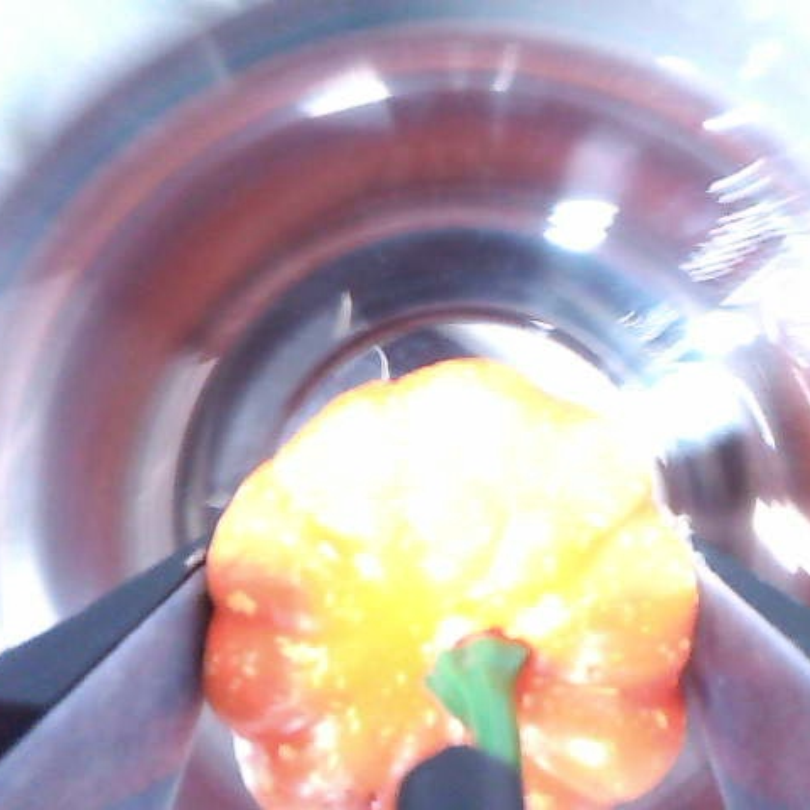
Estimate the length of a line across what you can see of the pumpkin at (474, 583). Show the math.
Physical size ≈ 7.0 cm
Endpoints: (208, 583), (694, 583)
Size in the image = 694 − 208 = 486 px
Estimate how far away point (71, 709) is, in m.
0.08
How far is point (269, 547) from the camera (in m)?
0.10
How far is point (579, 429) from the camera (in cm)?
10.9
